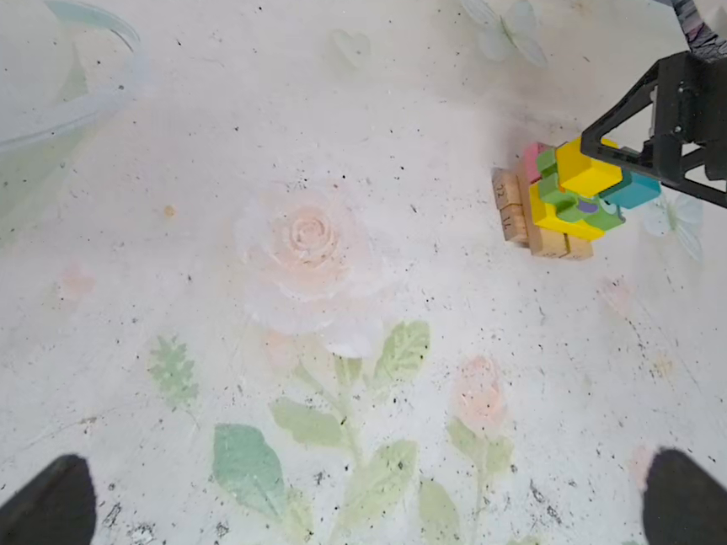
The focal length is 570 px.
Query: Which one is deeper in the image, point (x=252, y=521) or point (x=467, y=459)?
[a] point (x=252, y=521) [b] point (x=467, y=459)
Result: b
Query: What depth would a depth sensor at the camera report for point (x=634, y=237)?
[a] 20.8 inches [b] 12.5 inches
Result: a
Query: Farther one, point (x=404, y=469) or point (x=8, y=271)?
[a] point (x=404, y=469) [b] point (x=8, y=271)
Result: a
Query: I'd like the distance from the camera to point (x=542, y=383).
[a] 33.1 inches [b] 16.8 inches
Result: b
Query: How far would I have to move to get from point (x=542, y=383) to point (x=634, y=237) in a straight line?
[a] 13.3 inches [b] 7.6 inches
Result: b
